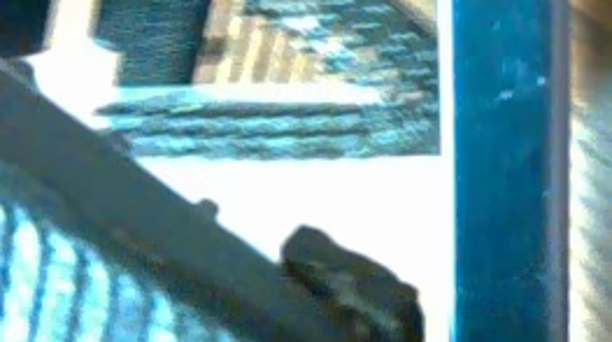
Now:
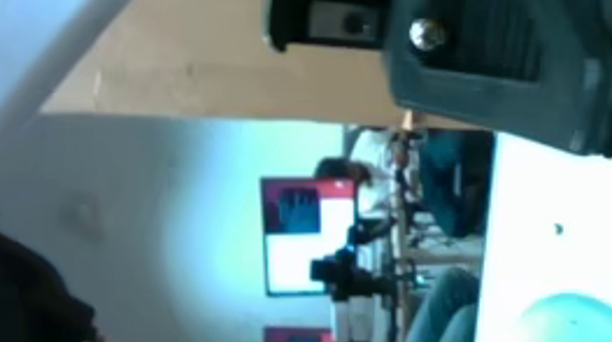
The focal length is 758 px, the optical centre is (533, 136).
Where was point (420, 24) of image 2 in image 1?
moved
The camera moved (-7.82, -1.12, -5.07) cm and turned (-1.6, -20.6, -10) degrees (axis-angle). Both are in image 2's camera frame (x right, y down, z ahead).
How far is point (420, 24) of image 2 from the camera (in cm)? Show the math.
In image 1: it moved, so can't triangulate
Depth ≈ 14.1 cm
